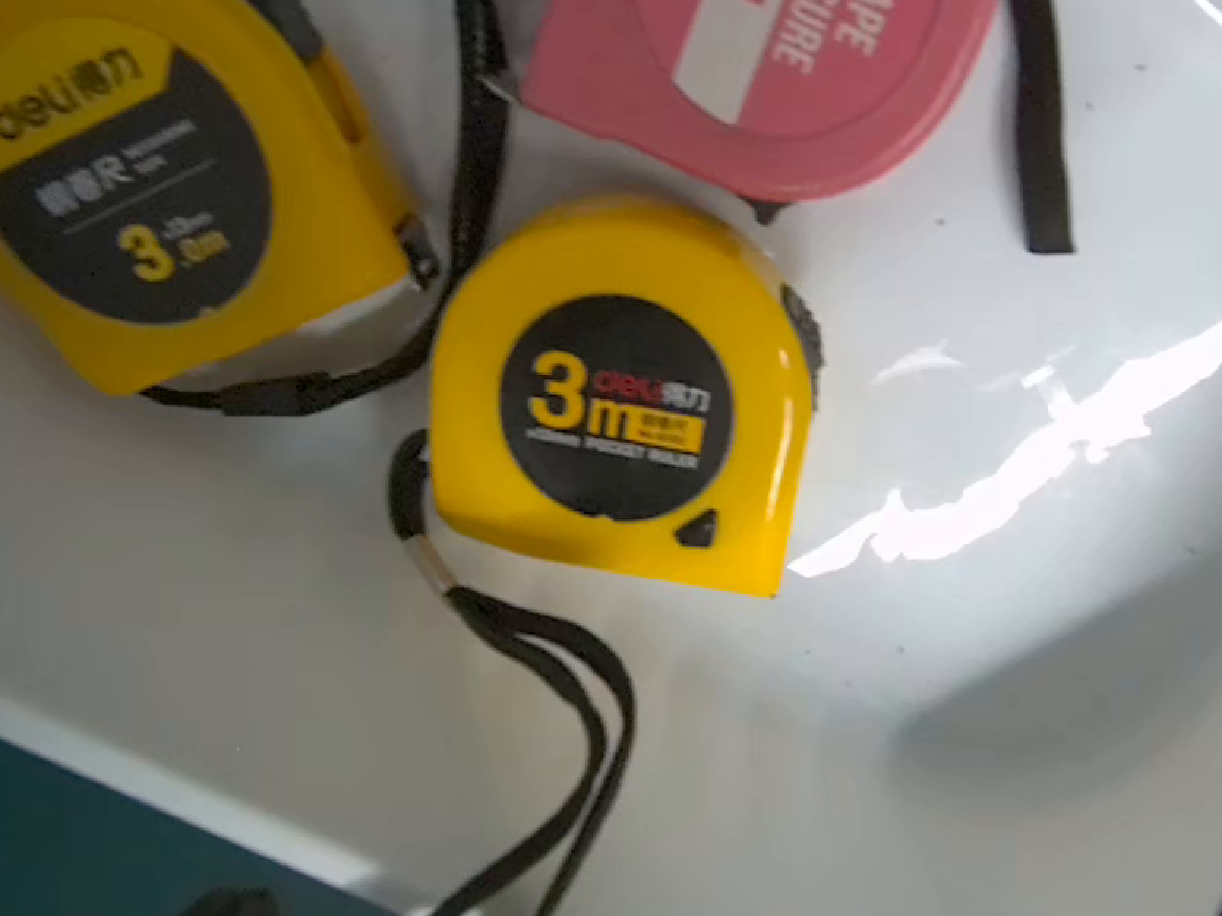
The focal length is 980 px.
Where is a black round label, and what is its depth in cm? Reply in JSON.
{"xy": [612, 381], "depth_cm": 14.2}
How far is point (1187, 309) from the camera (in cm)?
16.3
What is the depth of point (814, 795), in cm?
18.6
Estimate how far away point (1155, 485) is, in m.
0.174
